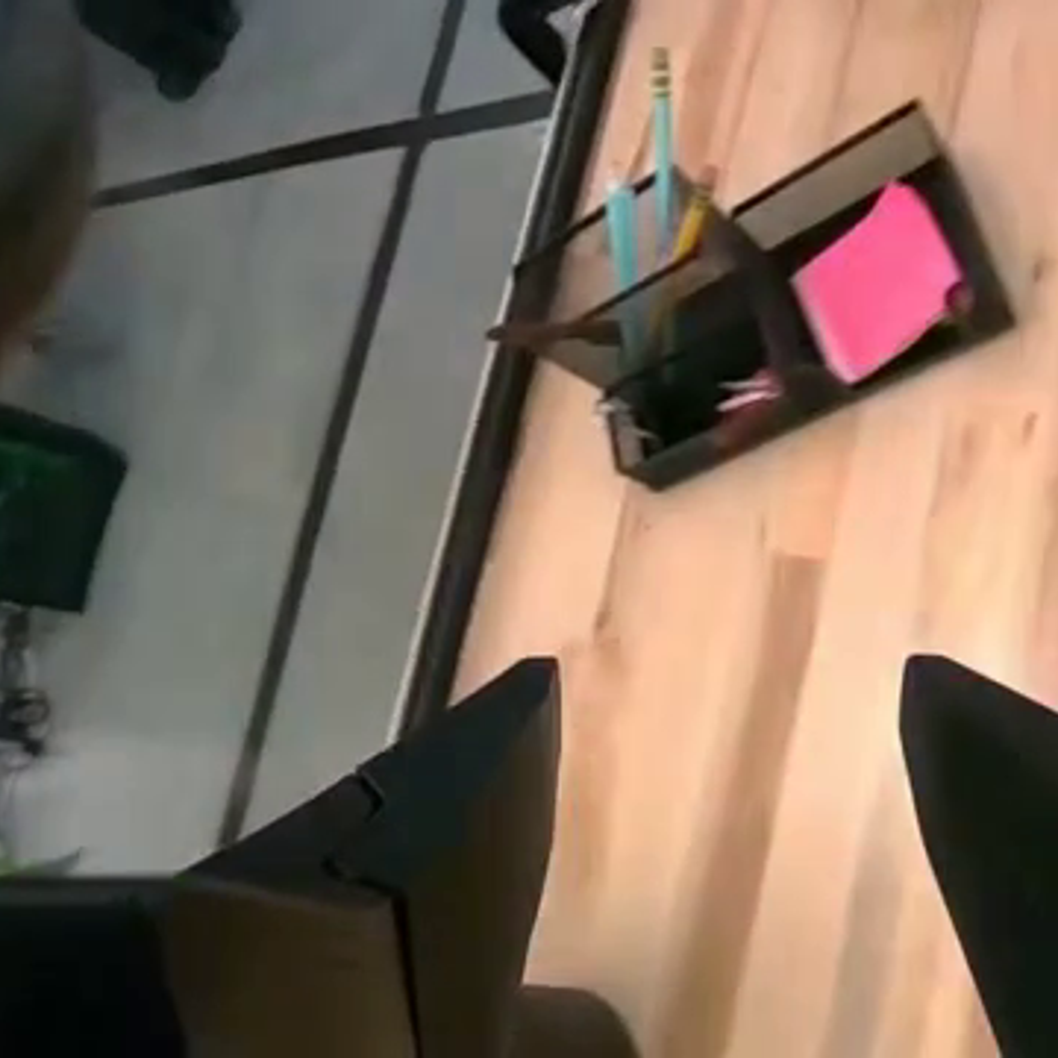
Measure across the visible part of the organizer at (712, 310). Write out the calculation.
Physical size ≈ 21.3 cm
Edges: (577, 374), (966, 194)
Size in pixels = √((966 - 577)² + (374 - 194)²) = 429 px
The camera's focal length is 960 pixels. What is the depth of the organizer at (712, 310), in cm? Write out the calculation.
Distance = focal length × physical size / size in pixels = 960 × 21.3 / 429 = 47.7 cm
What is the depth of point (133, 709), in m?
2.291
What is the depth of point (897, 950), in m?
0.400
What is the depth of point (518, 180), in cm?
191.8
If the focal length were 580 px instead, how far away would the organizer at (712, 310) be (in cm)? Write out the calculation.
Distance = focal length × physical size / size in pixels = 580 × 21.3 / 429 = 28.8 cm
